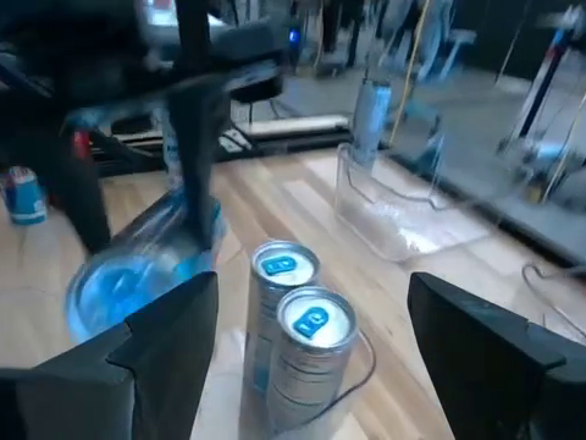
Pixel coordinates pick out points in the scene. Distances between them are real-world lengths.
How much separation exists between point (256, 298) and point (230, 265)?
21.8 cm

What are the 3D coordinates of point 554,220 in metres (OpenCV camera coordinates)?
(1.613, 0.004, 2.501)

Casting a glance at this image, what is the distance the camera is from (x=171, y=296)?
86 mm

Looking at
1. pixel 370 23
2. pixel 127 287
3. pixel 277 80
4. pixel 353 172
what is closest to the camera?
pixel 127 287

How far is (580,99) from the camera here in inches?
122.21

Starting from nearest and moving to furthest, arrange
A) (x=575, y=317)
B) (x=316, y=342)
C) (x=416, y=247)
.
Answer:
(x=316, y=342) < (x=575, y=317) < (x=416, y=247)

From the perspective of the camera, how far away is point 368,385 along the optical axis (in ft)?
1.238

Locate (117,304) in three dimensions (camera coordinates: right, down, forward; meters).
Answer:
(-0.068, 0.033, 0.150)

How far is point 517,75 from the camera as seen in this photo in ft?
12.676

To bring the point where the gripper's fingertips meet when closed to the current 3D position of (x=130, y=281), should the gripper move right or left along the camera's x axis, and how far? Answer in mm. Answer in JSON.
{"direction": "left", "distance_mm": 70}

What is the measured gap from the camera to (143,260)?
15.7 cm

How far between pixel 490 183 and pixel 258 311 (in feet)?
9.735

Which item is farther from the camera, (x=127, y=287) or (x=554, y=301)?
(x=554, y=301)

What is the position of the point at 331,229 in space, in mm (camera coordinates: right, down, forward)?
(57, 14, 597)

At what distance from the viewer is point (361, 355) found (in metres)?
0.405

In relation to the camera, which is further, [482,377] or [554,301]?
[554,301]

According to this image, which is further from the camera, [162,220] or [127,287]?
[162,220]

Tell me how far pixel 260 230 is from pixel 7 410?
0.540m

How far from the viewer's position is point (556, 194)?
2.809 meters

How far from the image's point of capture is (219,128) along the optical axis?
0.688 ft

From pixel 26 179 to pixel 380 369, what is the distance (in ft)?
1.590

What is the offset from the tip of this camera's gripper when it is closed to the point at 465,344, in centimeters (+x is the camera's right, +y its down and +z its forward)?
(2.9, 0.6, -2.9)

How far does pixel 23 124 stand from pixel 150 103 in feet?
0.192

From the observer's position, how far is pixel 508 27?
3.626 metres

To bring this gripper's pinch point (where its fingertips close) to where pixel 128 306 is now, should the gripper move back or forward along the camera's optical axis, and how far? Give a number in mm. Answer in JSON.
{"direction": "forward", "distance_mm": 41}

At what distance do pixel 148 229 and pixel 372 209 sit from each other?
20.38 inches

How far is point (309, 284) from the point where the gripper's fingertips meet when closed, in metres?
0.174
